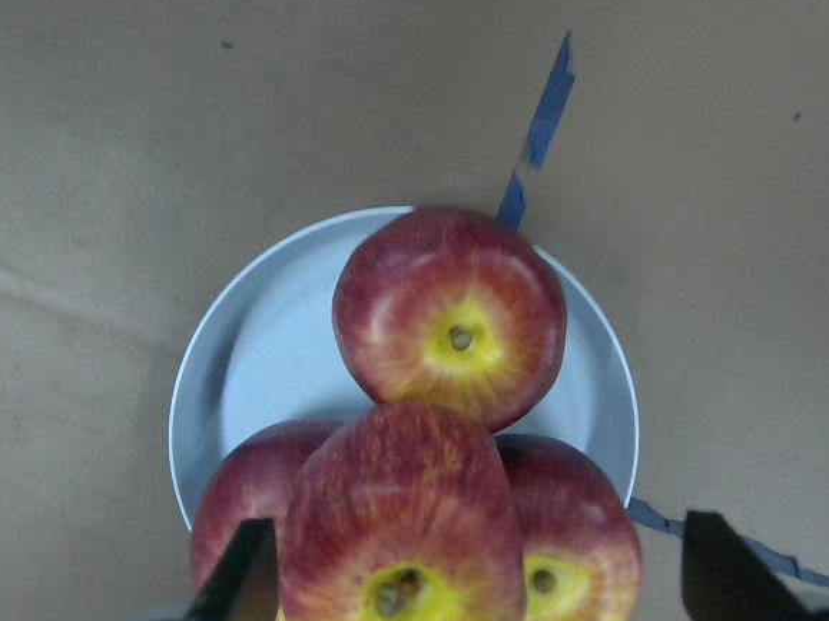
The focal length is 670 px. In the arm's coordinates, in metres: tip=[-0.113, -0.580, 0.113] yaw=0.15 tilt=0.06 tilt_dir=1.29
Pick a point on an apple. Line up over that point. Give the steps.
Apple: at (403, 518)
Where the gripper would land: (476, 530)
Error right in the image ≈ -0.017 m
Error up in the image ≈ 0.007 m
Image right, in the arm's axes = (cos(yaw), sin(yaw)) = (cos(0.15), sin(0.15)) = (0.989, 0.149)
Image up, in the arm's axes = (-sin(yaw), cos(yaw)) = (-0.149, 0.989)
Move = error right * image right + error up * image up = -0.017 * (0.989, 0.149) + 0.007 * (-0.149, 0.989) = (-0.018, 0.004) m
Goal = tip + move = (-0.113, -0.580) + (-0.018, 0.004) = (-0.131, -0.576) m
Distance to move = sqrt((-0.018)^2 + 0.004^2) = 0.018 m
Lined up before the move (within 0.02 m)? 0.018 < 0.02, so yes
